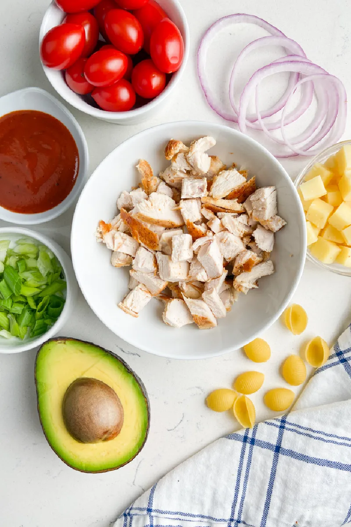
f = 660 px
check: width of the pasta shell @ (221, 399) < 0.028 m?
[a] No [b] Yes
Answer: b
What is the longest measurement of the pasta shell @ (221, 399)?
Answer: 0.024 m
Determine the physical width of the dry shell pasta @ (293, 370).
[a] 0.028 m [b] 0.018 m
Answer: b
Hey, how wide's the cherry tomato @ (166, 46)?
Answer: 0.022 m
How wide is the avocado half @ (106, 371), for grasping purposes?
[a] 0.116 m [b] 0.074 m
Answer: b
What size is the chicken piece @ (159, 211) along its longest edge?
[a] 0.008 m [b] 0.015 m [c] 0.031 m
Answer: c
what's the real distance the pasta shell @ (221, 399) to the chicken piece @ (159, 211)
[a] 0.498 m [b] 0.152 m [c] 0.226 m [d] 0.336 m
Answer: b
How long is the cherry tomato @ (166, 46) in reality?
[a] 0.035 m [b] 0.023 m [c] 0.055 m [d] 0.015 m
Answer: a
